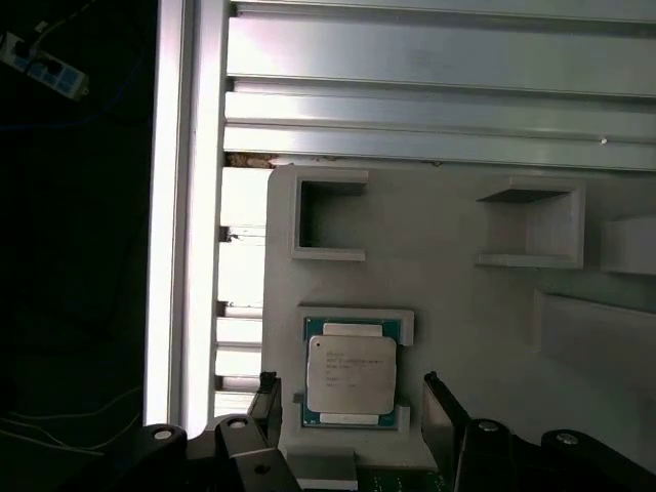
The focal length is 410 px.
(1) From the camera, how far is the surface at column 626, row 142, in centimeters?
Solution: 21.7
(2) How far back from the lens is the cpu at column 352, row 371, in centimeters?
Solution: 19.6
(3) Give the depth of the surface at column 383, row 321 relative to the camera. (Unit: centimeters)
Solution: 19.8
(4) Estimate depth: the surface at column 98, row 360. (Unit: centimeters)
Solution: 104.0
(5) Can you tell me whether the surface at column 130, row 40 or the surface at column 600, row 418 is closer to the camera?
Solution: surface at column 600, row 418
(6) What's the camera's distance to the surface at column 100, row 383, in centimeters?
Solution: 104.3
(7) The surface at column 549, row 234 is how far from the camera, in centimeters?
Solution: 19.0
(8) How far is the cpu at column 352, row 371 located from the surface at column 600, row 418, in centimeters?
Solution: 13.7
